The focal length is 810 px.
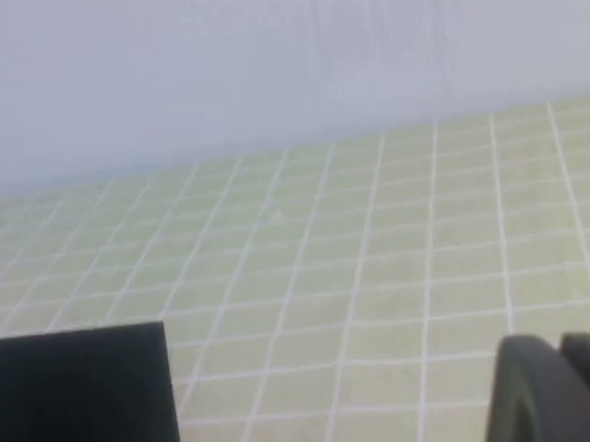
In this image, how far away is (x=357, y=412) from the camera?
430 millimetres

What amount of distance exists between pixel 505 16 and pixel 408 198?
0.185 meters

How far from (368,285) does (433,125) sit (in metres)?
0.252

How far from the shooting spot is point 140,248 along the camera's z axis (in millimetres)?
648

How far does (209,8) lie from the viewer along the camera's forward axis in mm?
719

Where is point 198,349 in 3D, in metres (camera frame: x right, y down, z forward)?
(-0.061, 0.081, 0.509)

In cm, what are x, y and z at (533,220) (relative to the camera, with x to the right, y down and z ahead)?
(15.9, 0.0, 56.4)

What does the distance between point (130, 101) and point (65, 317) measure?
275 millimetres

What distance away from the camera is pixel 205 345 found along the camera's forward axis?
0.511 m

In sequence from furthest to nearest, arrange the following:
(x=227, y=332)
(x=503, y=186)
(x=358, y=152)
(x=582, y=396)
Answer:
(x=358, y=152)
(x=503, y=186)
(x=227, y=332)
(x=582, y=396)

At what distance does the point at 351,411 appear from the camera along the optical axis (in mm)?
432

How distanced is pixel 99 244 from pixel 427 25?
332mm

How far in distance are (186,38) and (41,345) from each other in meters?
0.404

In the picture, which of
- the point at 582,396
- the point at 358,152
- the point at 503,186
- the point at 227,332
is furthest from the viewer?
the point at 358,152

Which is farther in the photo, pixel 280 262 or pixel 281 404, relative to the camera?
pixel 280 262

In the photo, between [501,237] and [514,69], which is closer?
[501,237]

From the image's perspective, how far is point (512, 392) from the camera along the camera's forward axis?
109 mm

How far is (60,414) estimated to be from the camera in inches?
15.98

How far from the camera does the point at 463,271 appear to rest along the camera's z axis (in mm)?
526

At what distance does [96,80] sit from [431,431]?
0.502 m

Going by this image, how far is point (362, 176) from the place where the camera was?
2.222 ft

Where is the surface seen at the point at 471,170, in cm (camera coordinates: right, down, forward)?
(13.6, -3.9, 64.6)

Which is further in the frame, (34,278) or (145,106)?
(145,106)
